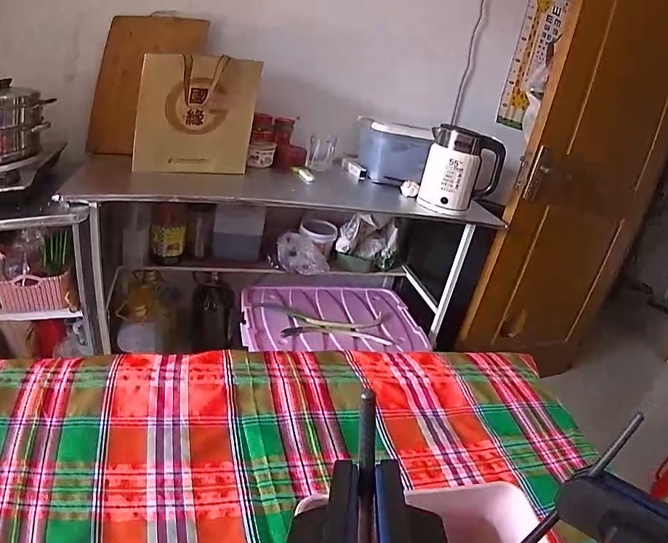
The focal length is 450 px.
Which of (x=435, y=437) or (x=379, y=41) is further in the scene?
(x=379, y=41)

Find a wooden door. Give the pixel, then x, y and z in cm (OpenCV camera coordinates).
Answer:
[599,139], at (84.8, -47.6, 124.7)

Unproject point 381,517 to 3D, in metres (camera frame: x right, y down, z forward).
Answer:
(0.010, 0.052, 0.085)

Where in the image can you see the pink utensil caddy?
[483, 517]

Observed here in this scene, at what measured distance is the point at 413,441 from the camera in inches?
17.90

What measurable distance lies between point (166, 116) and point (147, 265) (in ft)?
1.62

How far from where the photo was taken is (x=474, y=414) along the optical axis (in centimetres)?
51.0

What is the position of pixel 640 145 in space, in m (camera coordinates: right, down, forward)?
(1.106, -0.532, 1.335)

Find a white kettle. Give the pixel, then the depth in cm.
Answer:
(458,169), 114.0 cm

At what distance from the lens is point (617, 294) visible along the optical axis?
9.747ft

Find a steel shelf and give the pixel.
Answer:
(273,190)

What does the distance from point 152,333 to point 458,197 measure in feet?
3.27

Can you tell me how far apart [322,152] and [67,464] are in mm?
1189

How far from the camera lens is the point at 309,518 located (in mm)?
88

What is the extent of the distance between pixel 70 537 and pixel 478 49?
5.654 feet

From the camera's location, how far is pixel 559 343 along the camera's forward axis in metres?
1.75

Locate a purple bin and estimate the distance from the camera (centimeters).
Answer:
(331,322), 132.7 centimeters

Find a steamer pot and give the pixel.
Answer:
(3, 121)

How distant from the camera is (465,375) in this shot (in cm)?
57.6

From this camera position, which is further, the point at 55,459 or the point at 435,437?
the point at 435,437

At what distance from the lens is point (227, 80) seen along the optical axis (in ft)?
3.46

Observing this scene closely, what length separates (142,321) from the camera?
1312 mm

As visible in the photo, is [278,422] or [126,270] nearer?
[278,422]
